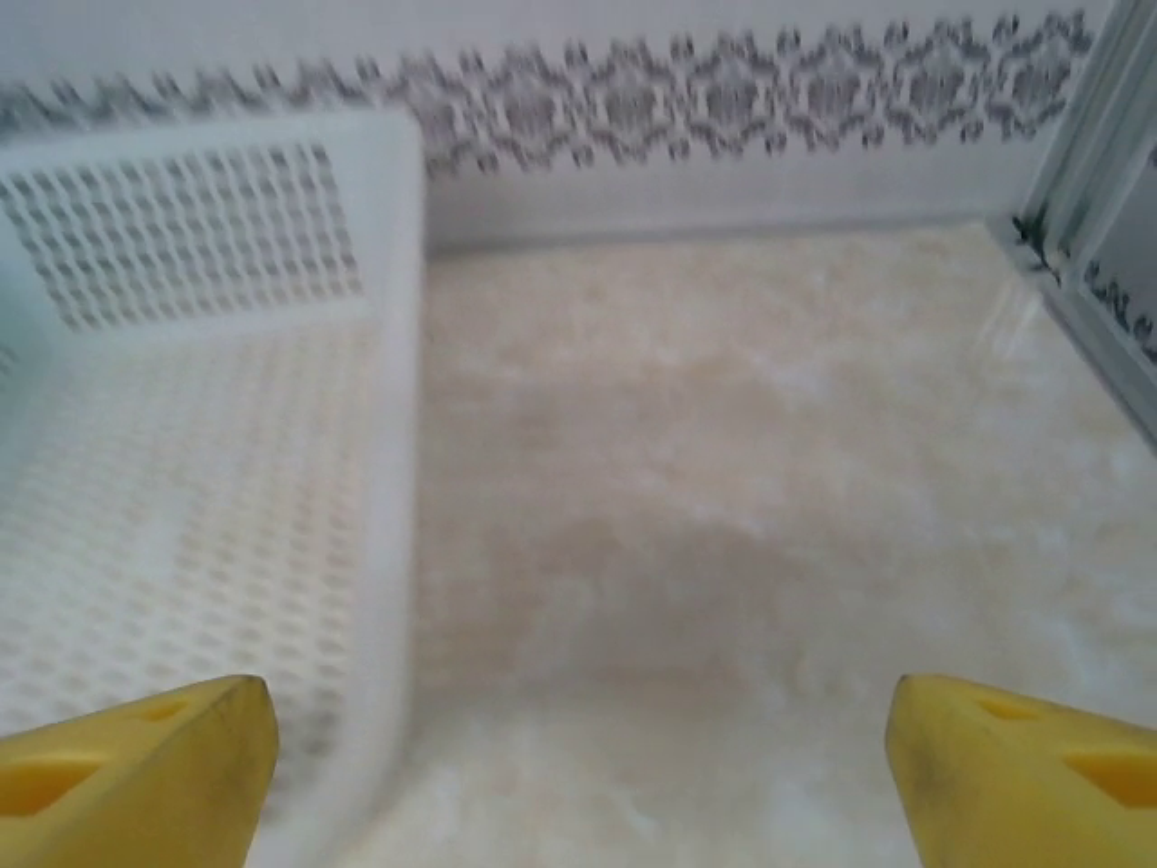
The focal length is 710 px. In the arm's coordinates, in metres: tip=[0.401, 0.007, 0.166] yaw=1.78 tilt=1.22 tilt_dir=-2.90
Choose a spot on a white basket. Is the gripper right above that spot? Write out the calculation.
White basket: pixel (210, 284)
Spot straight below the gripper: below the picture
Error right in the picture ≈ -0.216 m
Error up in the picture ≈ 0.300 m
Picture right, in the arm's axes = (cos(yaw), sin(yaw)) = (cos(1.78), sin(1.78)) = (-0.208, 0.978)
Picture up, in the arm's axes = (-sin(yaw), cos(yaw)) = (-0.978, -0.208)
Move = error right × picture right + error up × picture up = -0.216 × (-0.208, 0.978) + 0.300 × (-0.978, -0.208) = (-0.248, -0.274) m
Goal = tip + move = (0.401, 0.007) + (-0.248, -0.274) = (0.153, -0.267) m
Distance to move = √((-0.248)² + (-0.274)²) = 0.370 m
Lined up (within 0.02 m)? 0.370 ≥ 0.02, so no
